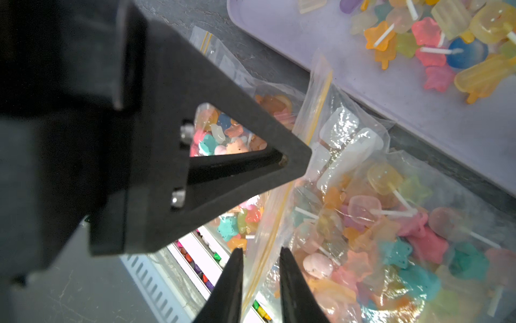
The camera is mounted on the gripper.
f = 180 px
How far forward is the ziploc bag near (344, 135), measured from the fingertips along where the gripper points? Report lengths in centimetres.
around 7.0 centimetres
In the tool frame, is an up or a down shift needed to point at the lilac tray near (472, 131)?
up
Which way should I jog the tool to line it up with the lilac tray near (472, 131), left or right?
right
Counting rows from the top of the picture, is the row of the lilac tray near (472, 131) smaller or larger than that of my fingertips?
smaller
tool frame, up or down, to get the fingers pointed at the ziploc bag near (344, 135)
up
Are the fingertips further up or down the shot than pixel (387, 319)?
up
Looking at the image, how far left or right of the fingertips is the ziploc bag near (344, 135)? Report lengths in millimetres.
right by 65 millimetres
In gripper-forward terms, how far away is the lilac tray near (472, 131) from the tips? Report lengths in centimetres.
around 6.8 centimetres
